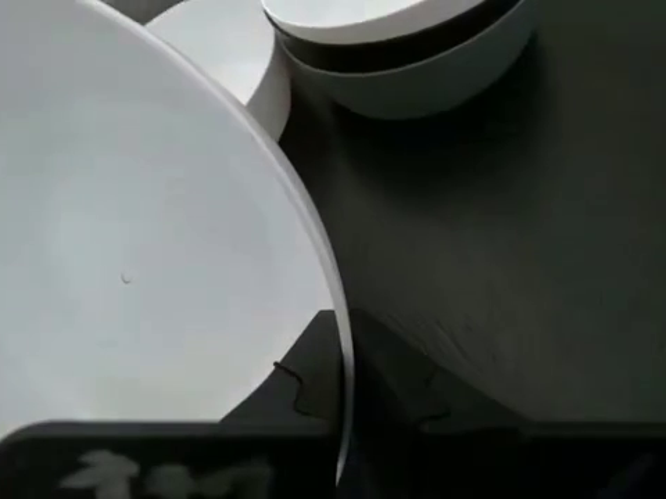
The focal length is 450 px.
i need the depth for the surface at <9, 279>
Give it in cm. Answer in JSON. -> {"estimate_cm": 14.1}
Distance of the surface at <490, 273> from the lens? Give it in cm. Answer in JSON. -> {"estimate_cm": 24.1}
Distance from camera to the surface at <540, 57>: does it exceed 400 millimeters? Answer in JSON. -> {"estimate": false}
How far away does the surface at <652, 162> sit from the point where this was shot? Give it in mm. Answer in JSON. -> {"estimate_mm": 236}
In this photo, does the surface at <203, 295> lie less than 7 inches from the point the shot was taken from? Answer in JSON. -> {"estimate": true}
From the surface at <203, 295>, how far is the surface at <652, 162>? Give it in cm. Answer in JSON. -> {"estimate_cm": 23.1}
